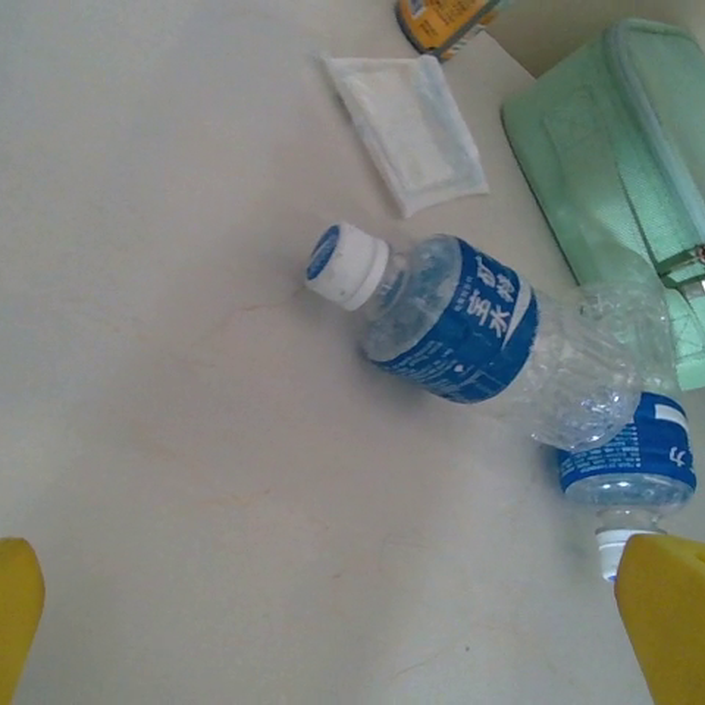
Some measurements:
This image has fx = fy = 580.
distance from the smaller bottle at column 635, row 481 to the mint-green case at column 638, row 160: 20.3 cm
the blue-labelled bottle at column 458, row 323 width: 5.9 cm
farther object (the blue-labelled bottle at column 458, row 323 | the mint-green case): The mint-green case
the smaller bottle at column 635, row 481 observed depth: 27.5 cm
